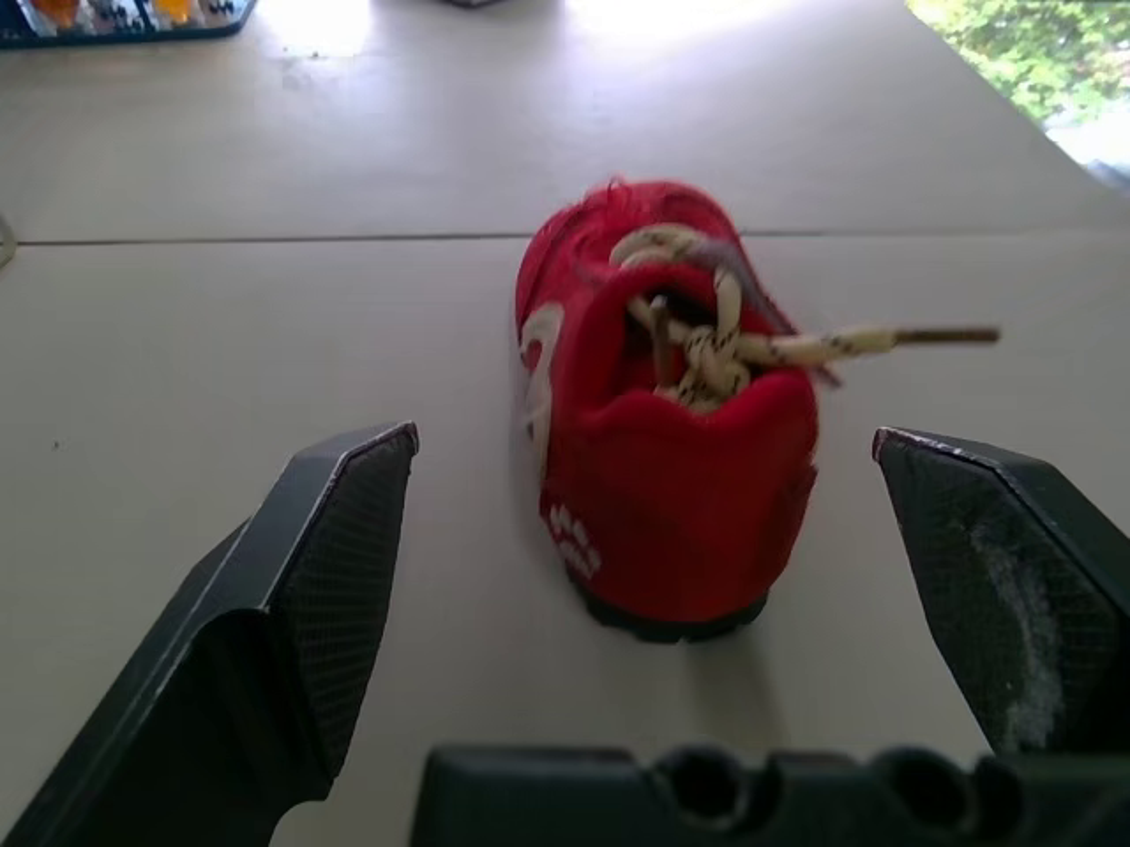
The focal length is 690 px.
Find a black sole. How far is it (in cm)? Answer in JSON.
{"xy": [648, 630], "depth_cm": 15.1}
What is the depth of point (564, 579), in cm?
16.2
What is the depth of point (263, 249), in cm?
27.3
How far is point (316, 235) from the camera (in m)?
0.279
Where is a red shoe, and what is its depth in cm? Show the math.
Location: (673, 503)
Endpoints: (529, 429), (811, 390)
Span in the image = √((811 − 529)² + (429 − 390)²) = 285 px
Actual span ≈ 5.6 cm
Distance = focal length × actual span ÷ span in the image = 690 × 5.6 ÷ 285 = 13.6 cm
